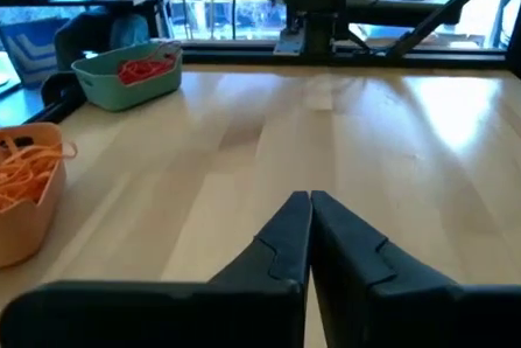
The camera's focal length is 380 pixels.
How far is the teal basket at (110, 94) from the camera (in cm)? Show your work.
Physical span ≈ 14.5 cm
Edge pixels: (85, 89), (181, 62)
Span in pixels = √((181 − 85)² + (89 − 62)²) = 100 px
Distance = focal length × physical span ÷ span in pixels = 380 × 14.5 ÷ 100 = 55.1 cm
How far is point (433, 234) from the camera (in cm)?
32.4
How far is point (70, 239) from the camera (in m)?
0.32
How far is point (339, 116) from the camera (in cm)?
51.8
